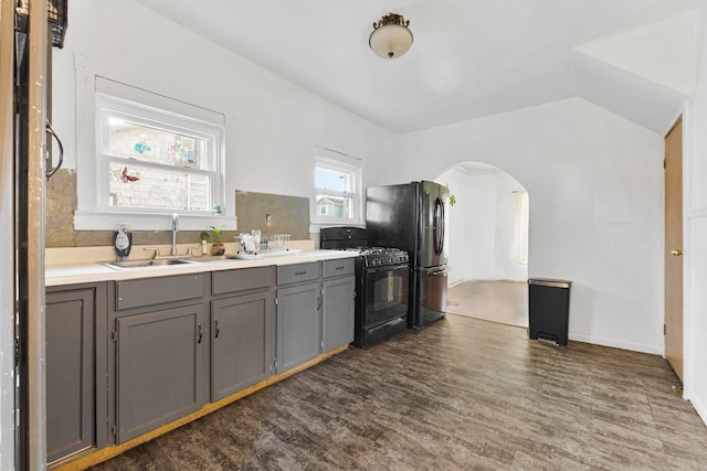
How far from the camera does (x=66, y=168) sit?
196cm

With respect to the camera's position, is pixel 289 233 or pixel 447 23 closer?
pixel 447 23

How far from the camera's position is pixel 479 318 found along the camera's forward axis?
433cm

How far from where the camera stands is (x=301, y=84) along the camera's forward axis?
335 cm

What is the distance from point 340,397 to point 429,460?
777mm

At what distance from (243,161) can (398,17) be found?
5.63 feet

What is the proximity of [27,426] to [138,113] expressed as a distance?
7.49 feet

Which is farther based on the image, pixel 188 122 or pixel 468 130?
pixel 468 130

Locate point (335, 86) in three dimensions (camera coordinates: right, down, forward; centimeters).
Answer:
(-19, -159, 338)

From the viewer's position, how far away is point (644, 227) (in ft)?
10.4

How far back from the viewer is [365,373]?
2652 mm

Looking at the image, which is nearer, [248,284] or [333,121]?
[248,284]

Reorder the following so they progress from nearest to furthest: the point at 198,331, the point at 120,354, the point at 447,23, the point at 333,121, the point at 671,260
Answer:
the point at 120,354, the point at 198,331, the point at 447,23, the point at 671,260, the point at 333,121

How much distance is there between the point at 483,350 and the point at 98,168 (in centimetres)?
357

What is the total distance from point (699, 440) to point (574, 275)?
190 cm

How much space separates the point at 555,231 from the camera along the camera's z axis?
365 centimetres

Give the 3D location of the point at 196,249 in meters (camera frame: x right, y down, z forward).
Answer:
(-1.27, 0.12, 2.55)

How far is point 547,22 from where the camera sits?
2.27m

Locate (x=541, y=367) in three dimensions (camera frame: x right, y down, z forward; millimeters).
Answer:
(1666, 1172, 2805)

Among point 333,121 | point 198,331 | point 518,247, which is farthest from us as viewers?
point 518,247

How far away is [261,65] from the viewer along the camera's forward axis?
9.78ft

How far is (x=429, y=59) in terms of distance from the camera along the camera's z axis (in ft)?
9.12

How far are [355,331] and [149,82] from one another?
2.72 metres
